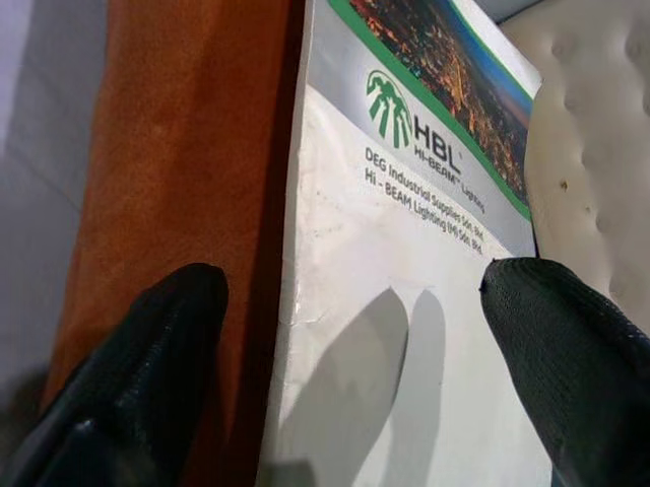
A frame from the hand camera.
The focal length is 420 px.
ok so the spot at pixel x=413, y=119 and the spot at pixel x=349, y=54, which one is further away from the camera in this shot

spot at pixel x=413, y=119

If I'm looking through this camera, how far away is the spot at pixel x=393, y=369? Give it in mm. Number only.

119

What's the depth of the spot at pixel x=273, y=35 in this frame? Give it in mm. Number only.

127

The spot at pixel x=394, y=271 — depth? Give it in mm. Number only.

127

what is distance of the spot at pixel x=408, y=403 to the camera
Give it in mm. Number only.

122

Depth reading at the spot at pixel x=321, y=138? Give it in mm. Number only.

112

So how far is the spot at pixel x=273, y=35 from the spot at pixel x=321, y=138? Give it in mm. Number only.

41

